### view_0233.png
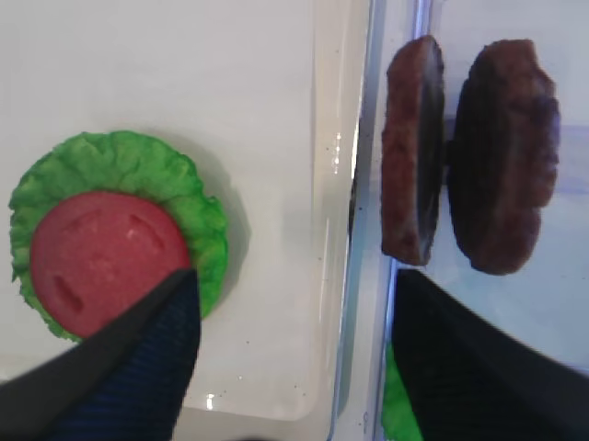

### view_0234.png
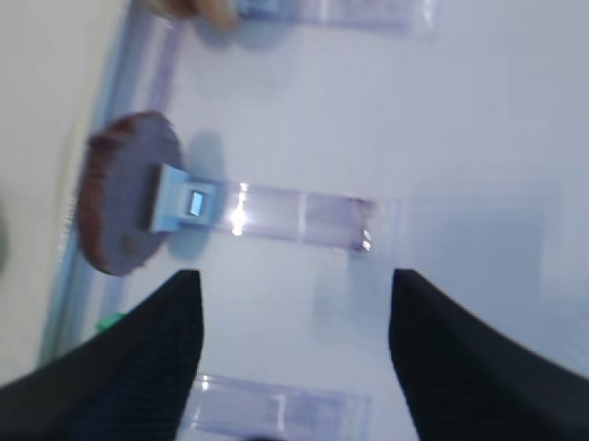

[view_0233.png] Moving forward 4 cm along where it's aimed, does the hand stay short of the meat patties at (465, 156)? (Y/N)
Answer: Y.
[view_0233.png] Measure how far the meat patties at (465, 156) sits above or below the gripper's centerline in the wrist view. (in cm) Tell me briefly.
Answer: 1.7 cm up.
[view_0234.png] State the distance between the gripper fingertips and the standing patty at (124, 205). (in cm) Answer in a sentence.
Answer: I estimate 13.0 cm.
